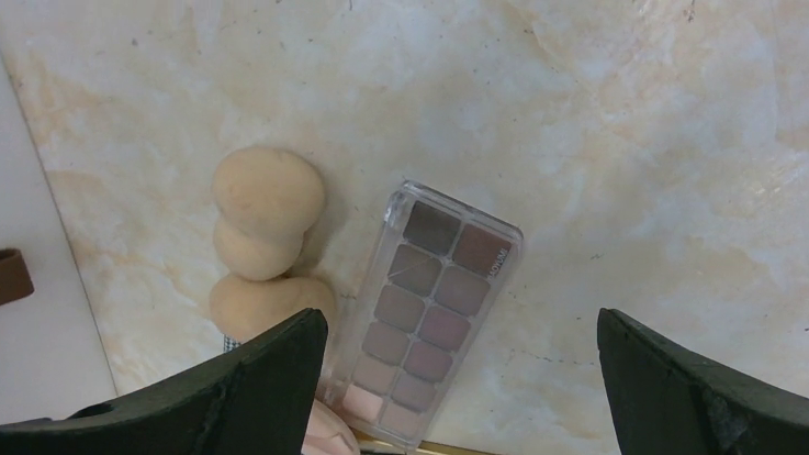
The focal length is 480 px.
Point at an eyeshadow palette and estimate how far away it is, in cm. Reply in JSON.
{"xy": [448, 250], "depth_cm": 18.8}
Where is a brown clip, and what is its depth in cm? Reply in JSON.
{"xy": [9, 275], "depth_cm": 20.4}
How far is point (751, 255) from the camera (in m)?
0.167
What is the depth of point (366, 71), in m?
0.166
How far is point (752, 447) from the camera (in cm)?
7.1
